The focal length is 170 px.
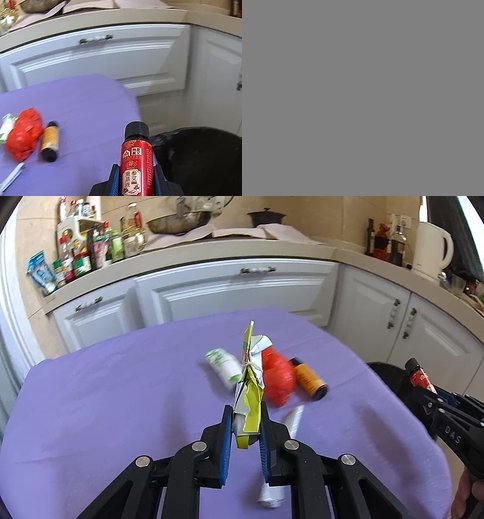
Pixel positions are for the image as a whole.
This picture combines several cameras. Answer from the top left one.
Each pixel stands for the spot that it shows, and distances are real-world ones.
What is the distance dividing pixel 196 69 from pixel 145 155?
696mm

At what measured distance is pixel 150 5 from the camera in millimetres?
715

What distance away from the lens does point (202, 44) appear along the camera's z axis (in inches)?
24.71

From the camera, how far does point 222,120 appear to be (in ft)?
1.91

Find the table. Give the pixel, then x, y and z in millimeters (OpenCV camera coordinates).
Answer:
[87,104], at (-63, 11, 316)

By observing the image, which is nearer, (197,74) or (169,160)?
(169,160)

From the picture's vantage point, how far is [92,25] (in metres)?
0.59

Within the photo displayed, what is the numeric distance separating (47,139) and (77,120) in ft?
0.23

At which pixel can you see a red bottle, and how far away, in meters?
[136,176], 0.095 meters

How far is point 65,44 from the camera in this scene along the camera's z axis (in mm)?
572

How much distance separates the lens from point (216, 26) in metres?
0.50

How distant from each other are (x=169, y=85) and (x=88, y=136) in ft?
1.96

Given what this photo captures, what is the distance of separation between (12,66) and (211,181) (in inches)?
29.15

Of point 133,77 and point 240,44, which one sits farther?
point 133,77

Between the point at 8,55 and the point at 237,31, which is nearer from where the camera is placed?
the point at 237,31

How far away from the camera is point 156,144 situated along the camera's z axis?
317 mm

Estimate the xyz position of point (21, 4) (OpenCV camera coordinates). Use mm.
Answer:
(-519, -510, 684)

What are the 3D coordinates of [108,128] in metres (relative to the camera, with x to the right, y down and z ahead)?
(-0.018, 0.044, 0.246)

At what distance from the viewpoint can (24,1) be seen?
66.1 centimetres
